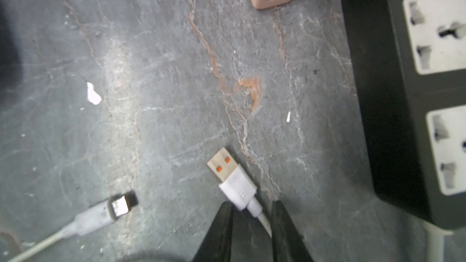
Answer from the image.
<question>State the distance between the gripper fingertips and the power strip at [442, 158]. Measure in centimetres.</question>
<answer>Measured from the fingertips, the power strip at [442, 158] is 8.9 centimetres away.</answer>
